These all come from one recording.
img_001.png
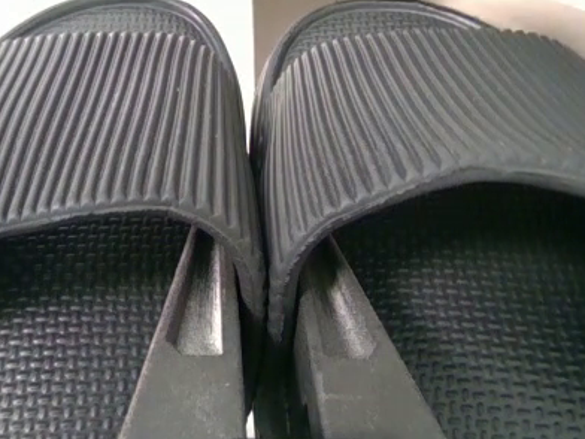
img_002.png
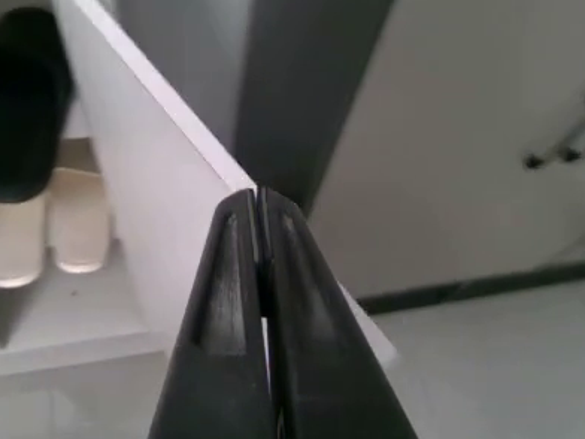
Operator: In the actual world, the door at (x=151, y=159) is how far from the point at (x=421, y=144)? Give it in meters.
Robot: 0.355 meters
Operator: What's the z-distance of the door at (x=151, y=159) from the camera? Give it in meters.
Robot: 0.283 meters
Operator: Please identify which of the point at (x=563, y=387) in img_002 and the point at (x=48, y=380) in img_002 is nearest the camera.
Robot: The point at (x=48, y=380) in img_002
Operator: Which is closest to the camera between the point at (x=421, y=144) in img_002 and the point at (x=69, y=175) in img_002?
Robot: The point at (x=421, y=144) in img_002
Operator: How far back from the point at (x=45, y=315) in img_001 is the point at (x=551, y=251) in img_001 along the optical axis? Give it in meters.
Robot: 0.021 meters
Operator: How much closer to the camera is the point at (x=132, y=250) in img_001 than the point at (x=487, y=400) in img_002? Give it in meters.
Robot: 1.047 meters
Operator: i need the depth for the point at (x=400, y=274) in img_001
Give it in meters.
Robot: 0.109 meters
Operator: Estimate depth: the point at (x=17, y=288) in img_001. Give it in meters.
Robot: 0.096 meters
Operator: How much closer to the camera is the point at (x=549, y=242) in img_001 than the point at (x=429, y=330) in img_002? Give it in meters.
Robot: 1.070 meters
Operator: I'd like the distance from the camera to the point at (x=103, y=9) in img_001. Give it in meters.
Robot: 0.132 meters
